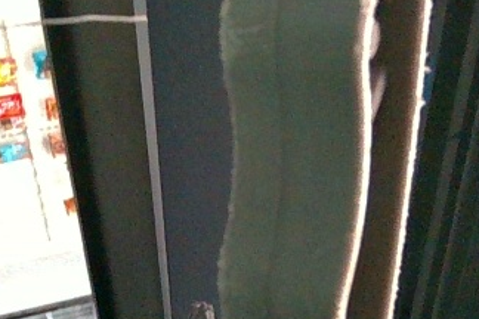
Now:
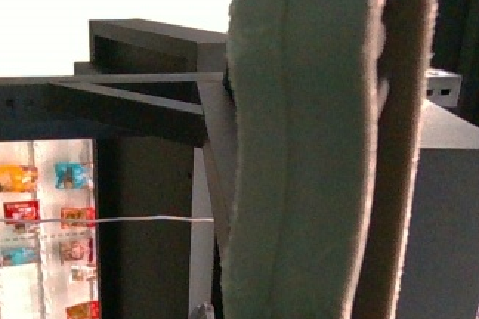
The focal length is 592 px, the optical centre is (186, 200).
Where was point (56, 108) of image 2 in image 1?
out of view
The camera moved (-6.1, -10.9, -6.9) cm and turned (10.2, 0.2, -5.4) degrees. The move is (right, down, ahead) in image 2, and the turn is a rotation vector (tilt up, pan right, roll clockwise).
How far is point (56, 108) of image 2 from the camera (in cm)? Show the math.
Match in image 1: out of view, so can't triangulate
Depth: about 61.6 cm
